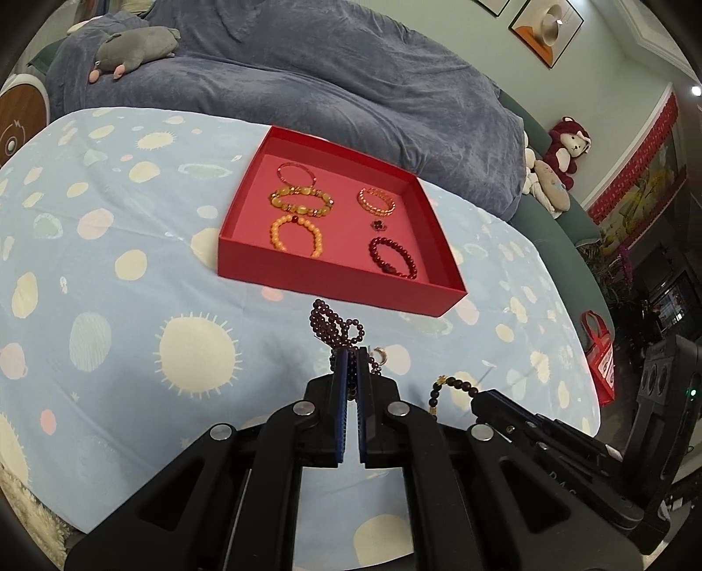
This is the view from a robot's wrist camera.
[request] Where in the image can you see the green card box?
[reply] green card box not visible
[request] Compared with pixel (427, 124), is pixel (559, 345) closer to the camera?
[reply] yes
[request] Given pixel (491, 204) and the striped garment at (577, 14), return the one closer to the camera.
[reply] no striped garment in view
[request] Locate an open red box and estimate the distance from the camera (cm).
[reply] (334, 281), 23.0 cm
[request] Let me check the distance from pixel (255, 92) to pixel (371, 384). Answer in cm.
[reply] 93.3
[request] Where in the image do you see a blue-grey blanket, and how far from the camera (in cm)?
[reply] (307, 79), 85.7 cm
